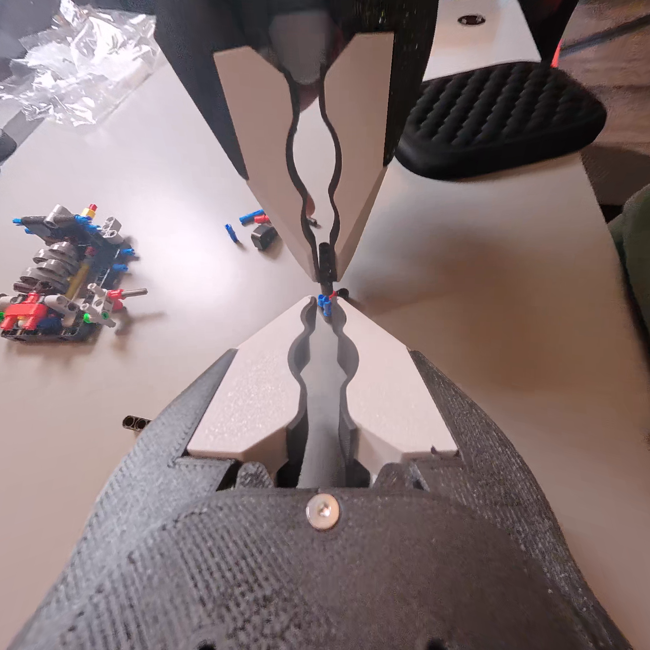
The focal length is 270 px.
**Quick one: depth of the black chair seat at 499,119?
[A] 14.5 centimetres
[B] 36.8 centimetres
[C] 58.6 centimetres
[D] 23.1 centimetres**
[D]

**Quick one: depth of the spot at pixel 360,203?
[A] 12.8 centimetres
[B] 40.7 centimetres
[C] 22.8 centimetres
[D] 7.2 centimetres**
[A]

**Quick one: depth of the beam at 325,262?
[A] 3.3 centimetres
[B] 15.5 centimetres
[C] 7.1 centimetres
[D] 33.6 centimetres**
[B]

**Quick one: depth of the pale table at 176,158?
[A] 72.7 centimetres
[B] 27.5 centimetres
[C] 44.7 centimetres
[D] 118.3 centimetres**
[B]

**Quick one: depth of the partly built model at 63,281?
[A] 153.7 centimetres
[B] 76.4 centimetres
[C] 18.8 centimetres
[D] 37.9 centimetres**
[C]

